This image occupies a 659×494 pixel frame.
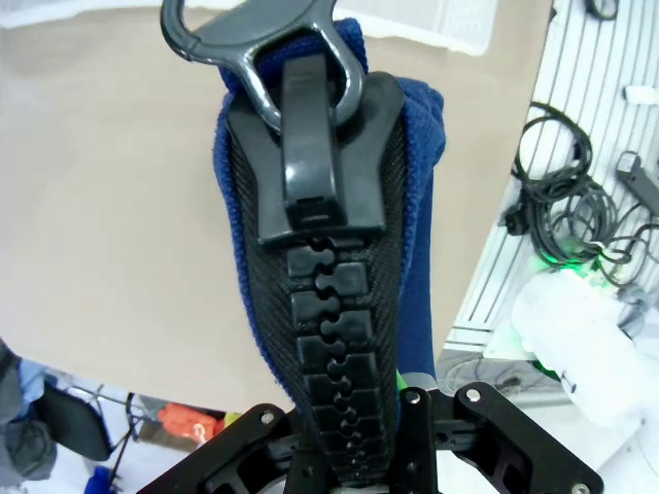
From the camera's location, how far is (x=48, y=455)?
116.4 centimetres

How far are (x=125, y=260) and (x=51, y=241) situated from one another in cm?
9.5

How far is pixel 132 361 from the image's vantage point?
39.3cm

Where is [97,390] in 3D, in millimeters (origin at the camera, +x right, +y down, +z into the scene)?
(-1265, 747, 1654)

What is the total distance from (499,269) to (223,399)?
0.424m

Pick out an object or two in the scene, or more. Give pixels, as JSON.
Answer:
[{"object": "pouch", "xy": [412, 206]}]

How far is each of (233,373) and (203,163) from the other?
237 millimetres

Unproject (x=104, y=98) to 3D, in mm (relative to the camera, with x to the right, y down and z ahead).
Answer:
(-199, -136, 267)

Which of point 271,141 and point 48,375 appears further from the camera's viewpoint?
point 48,375

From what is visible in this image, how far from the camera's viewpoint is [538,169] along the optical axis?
1.493 ft

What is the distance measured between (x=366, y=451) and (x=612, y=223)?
56.9 centimetres

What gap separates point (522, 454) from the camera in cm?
7.5

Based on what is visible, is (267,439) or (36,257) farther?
(36,257)

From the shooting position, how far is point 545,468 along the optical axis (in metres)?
0.068

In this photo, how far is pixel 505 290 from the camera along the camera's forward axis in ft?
1.748

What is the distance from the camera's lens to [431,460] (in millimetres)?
77

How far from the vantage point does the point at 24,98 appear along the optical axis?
25.3 cm

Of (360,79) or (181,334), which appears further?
(181,334)
